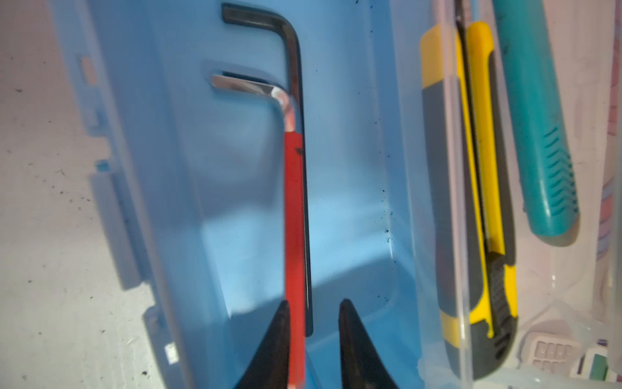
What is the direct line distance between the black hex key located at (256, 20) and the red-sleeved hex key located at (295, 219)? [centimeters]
Going straight from the black hex key located at (256, 20) to the red-sleeved hex key located at (295, 219) covers 11.2 cm.
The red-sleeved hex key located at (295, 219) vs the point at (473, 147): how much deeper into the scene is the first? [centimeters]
The range offset of the red-sleeved hex key located at (295, 219) beyond the point at (473, 147) is 3.0 cm.
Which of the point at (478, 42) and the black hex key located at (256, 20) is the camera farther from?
In this photo, of the point at (478, 42) and the black hex key located at (256, 20), the more distant one is the black hex key located at (256, 20).
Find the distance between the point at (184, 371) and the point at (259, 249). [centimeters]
The point at (259, 249) lies at a distance from the point at (184, 371) of about 7.8 cm.
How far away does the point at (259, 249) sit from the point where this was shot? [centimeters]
From the lens, the point at (259, 249) is about 14.5 cm away.
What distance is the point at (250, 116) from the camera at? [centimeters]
The distance from the camera to the point at (250, 116) comes out to 13.6 cm.
